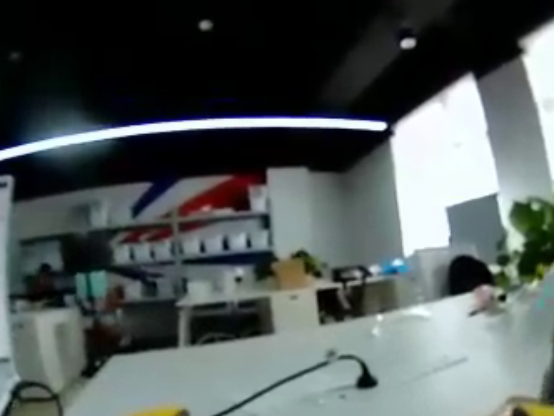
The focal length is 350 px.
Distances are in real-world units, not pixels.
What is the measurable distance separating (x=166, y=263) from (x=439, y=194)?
3.708 metres

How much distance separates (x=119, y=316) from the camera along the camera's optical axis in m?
4.551

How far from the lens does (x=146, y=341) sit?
4411 millimetres

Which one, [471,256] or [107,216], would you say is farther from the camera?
[107,216]

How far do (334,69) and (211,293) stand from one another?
7.897 feet

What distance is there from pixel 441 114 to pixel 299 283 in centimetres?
232.6

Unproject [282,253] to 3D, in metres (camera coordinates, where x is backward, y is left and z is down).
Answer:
(-5.109, -0.083, 0.657)

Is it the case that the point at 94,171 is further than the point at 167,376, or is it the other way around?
the point at 94,171

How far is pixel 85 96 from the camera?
3.106m

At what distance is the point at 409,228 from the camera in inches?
157.15

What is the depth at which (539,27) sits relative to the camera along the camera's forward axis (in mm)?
1845

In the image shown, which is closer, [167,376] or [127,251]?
[167,376]

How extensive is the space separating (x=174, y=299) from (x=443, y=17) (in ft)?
15.239

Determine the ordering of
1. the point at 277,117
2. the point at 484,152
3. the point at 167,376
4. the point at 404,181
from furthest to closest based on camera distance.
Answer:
1. the point at 404,181
2. the point at 277,117
3. the point at 484,152
4. the point at 167,376

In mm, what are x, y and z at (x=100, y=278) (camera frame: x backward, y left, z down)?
(-3401, 1950, 670)

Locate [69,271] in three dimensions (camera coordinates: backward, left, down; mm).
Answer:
(-3205, 2257, 564)

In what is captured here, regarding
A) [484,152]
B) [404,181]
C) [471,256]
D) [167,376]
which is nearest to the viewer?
[167,376]

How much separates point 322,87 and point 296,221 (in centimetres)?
227.6

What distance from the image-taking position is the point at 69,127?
363.3 cm

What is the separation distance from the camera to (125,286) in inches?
183.30

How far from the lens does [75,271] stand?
10.609ft

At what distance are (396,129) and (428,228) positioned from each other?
1374 mm

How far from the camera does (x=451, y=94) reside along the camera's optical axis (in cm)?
319.6
